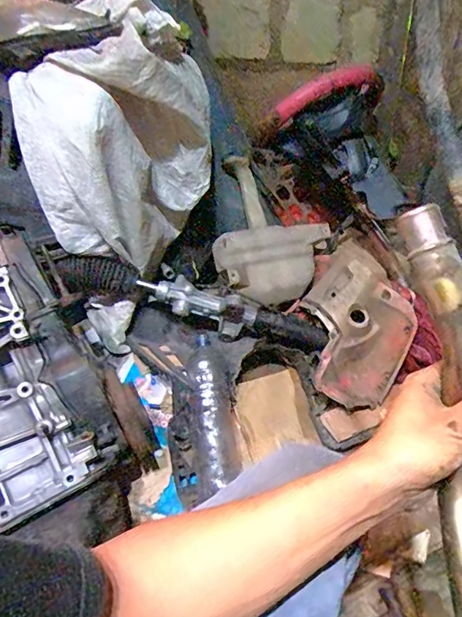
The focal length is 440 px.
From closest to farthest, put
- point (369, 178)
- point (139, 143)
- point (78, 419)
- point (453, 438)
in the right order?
point (453, 438) < point (78, 419) < point (139, 143) < point (369, 178)

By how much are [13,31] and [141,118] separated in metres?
0.23

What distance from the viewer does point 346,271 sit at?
978 millimetres

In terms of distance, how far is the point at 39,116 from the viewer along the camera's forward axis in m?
0.77

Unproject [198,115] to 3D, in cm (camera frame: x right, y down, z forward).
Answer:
(-6.2, -37.3, 83.1)

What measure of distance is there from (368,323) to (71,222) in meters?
0.66

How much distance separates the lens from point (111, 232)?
88.9 centimetres

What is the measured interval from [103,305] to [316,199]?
0.60 meters

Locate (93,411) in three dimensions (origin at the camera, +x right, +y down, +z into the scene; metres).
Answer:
(-0.214, 0.161, 0.697)

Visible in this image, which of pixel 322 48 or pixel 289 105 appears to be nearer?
pixel 289 105

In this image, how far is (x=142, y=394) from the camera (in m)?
0.99

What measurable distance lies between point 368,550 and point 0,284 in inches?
29.83

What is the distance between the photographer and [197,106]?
825 mm

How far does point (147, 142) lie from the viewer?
0.82 metres

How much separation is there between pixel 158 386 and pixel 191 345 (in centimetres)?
14.3

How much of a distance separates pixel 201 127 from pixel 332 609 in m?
0.78

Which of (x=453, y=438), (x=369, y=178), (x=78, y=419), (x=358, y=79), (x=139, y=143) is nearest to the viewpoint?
(x=453, y=438)

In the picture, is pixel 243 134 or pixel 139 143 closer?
pixel 139 143

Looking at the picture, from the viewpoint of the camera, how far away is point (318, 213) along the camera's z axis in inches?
44.94

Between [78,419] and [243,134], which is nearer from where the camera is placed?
[78,419]

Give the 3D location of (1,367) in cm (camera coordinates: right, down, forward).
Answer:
(-35.3, 8.9, 68.5)

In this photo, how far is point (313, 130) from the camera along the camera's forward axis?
104.6 centimetres

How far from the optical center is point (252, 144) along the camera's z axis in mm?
1067
